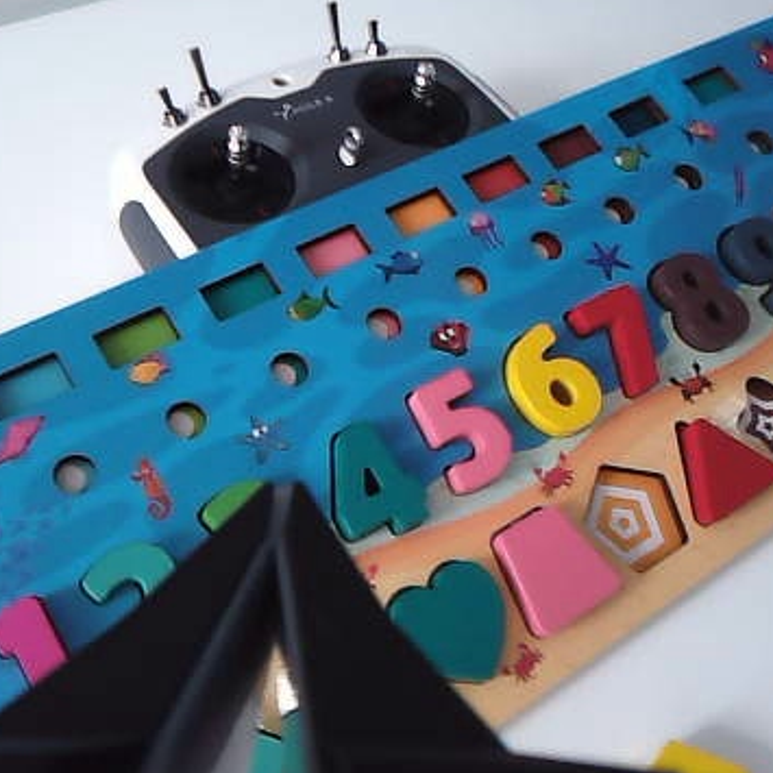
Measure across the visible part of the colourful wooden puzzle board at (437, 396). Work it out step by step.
Physical span: about 18.4 cm
Edge pixels: (351, 190), (556, 681)
Span in the image = sqrt((556 - 351)^2 + (681 - 190)^2) = 532 px
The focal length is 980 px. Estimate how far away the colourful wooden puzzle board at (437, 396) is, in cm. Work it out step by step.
Distance from the camera = focal length * physical span / span in the image = 980 * 18.4 / 532 = 33.9 cm
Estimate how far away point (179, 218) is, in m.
0.367
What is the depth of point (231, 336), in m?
0.329
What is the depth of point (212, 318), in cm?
33.0
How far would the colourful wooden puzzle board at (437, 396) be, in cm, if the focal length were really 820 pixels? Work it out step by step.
Distance from the camera = focal length * physical span / span in the image = 820 * 18.4 / 532 = 28.4 cm
